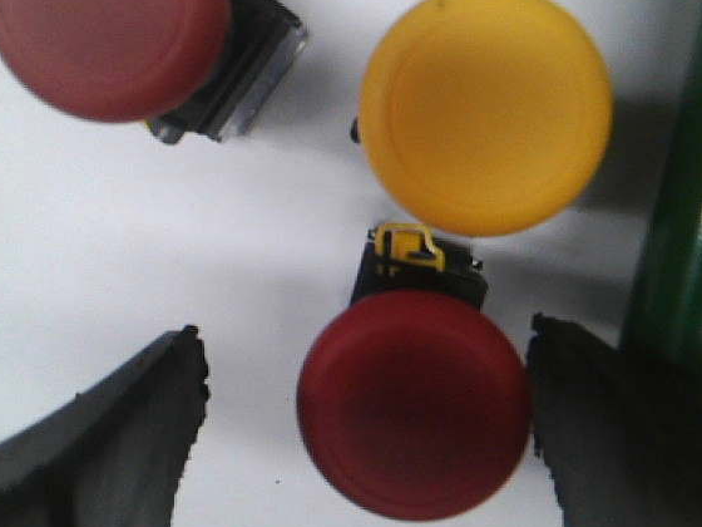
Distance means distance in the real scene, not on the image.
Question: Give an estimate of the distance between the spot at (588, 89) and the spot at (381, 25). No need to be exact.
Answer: 9 cm

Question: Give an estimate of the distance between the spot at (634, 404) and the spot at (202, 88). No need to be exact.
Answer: 10 cm

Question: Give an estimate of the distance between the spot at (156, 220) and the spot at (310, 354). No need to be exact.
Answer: 9 cm

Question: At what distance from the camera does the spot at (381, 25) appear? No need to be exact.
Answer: 16 cm

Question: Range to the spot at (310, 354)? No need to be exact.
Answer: 10 cm

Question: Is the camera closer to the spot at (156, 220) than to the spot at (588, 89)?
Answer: nope

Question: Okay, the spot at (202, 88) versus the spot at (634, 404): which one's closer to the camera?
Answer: the spot at (634, 404)

